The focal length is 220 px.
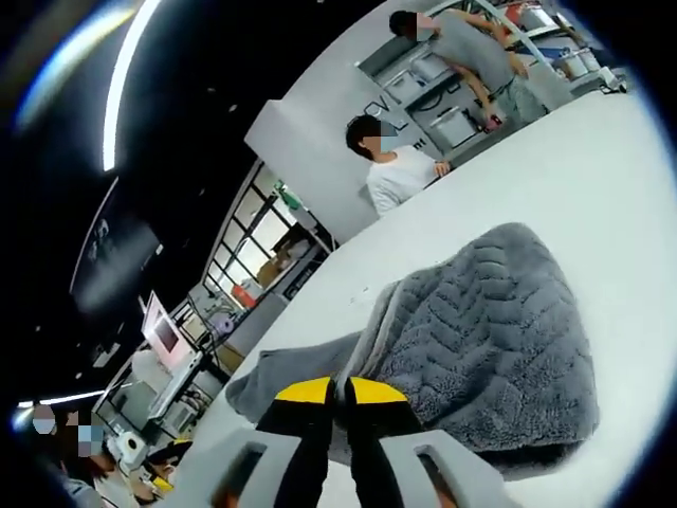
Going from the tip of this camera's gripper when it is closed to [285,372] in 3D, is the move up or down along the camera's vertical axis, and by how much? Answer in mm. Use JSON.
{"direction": "down", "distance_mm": 114}

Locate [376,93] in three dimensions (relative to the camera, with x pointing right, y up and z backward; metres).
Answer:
(0.369, 1.858, -1.756)

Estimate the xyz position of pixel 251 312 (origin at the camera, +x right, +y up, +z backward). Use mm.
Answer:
(-831, -383, -1932)

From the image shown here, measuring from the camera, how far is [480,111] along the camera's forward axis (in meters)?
1.43

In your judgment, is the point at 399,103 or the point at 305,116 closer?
the point at 399,103

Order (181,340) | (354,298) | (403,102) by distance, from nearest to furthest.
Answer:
(354,298)
(181,340)
(403,102)

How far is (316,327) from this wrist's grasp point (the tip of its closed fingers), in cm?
34.1

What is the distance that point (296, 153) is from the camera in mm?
2393

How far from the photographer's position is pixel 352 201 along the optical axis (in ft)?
8.12

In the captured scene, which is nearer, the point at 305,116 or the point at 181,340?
the point at 181,340

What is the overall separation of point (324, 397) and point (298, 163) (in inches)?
109.44

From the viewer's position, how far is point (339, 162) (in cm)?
229.3

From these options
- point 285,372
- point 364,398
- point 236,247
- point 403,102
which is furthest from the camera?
point 236,247

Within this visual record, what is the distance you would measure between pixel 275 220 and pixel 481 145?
3469 millimetres

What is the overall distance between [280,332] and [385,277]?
376 mm

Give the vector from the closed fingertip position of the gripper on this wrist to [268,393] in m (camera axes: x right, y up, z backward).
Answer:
(-0.134, -0.151, -0.195)

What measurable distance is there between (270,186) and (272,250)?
46.92 inches

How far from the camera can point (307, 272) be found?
2.48 m

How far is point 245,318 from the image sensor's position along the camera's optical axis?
1.87 metres

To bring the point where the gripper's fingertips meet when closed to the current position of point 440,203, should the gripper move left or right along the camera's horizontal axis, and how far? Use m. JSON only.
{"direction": "right", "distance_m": 0.242}

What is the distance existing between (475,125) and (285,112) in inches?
82.80

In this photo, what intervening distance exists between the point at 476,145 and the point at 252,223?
13.160 feet

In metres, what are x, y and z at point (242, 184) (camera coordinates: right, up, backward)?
(-1.746, 1.550, -3.487)

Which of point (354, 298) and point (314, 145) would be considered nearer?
point (354, 298)

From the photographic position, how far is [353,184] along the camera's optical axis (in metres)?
2.37

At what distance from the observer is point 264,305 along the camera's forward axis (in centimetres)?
201.9

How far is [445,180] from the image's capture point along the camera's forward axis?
2.143ft
